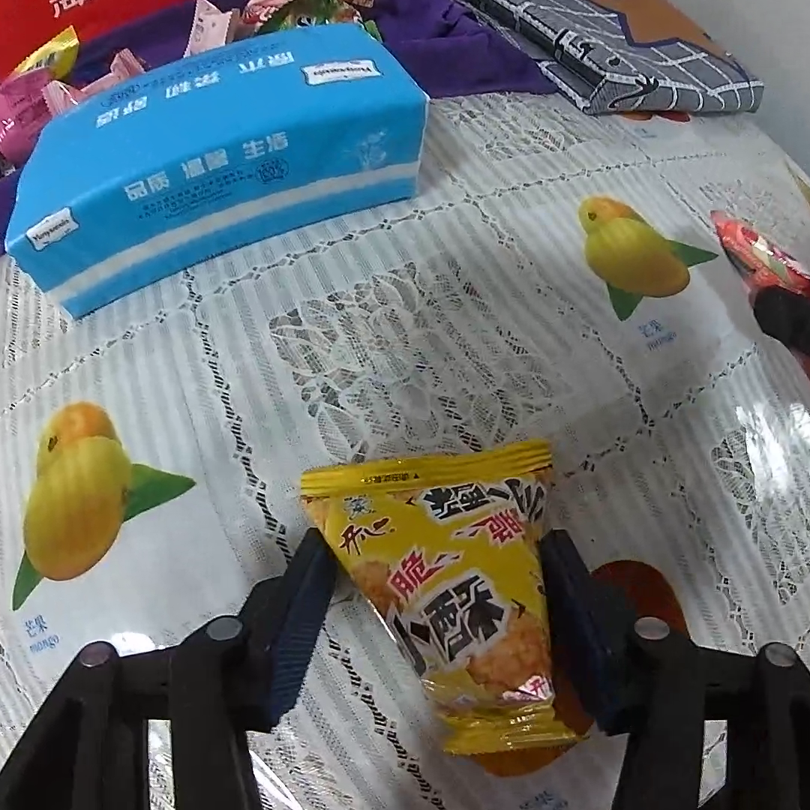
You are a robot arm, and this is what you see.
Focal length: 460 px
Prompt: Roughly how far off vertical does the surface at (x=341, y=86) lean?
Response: 80 degrees

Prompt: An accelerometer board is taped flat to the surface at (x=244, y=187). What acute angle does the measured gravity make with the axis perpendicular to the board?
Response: 87 degrees

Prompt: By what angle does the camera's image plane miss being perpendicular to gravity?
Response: 23 degrees

